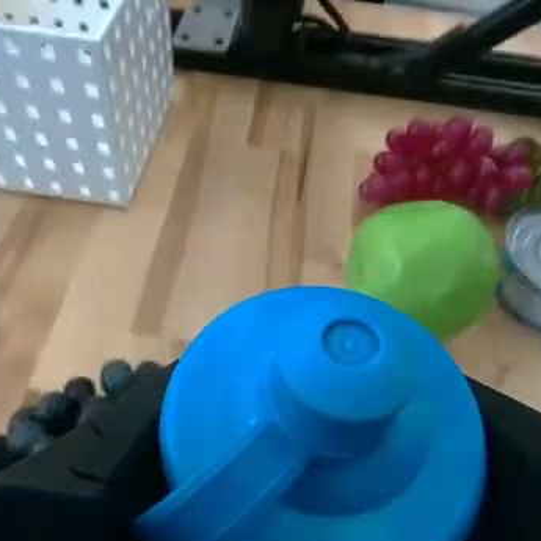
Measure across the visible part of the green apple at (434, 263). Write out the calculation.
True span ≈ 7.9 cm
Opposite edges: (363, 223), (493, 297)
Apparent span = √((493 - 363)² + (297 - 223)²) = 150 px
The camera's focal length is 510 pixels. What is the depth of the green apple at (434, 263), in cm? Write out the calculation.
Distance = focal length × true span / apparent span = 510 × 7.9 / 150 = 26.9 cm
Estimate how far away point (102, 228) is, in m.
0.346
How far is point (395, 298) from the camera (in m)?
0.265
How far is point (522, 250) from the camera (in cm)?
32.1
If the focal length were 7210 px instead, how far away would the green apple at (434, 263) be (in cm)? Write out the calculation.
Distance = focal length × true span / apparent span = 7210 × 7.9 / 150 = 379.7 cm
